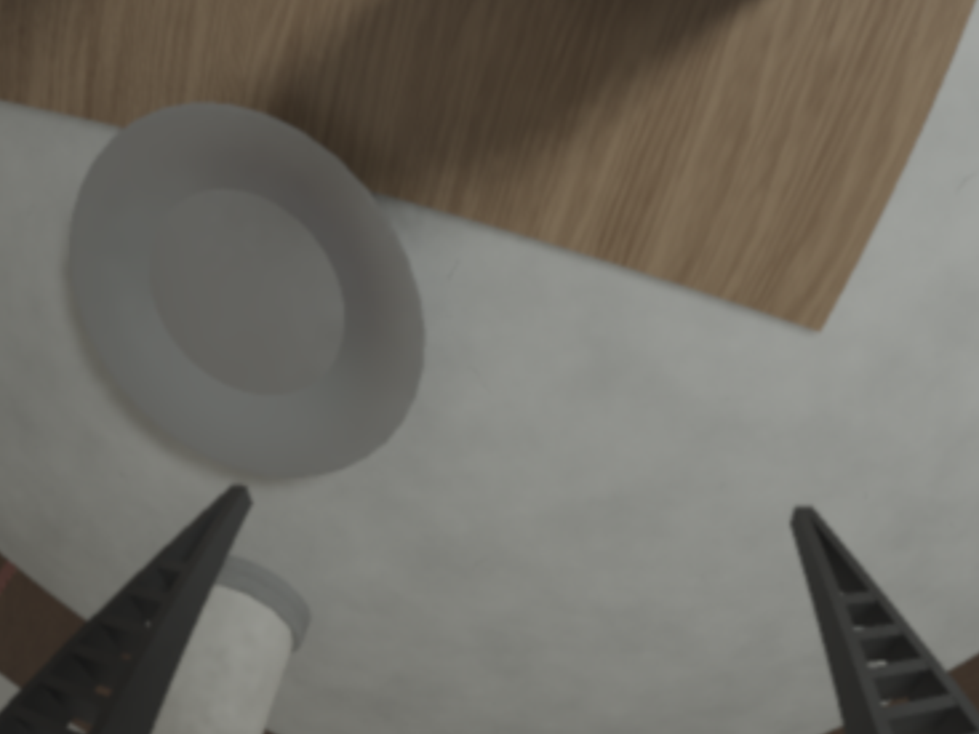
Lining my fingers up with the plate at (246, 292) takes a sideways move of 13.5 cm to the left.
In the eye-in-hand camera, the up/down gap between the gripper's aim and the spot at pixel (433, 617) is 26.5 cm down.
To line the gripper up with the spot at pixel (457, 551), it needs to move 5.7 cm to the left.
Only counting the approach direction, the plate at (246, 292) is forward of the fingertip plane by 15.7 cm.
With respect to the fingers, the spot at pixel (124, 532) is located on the left.
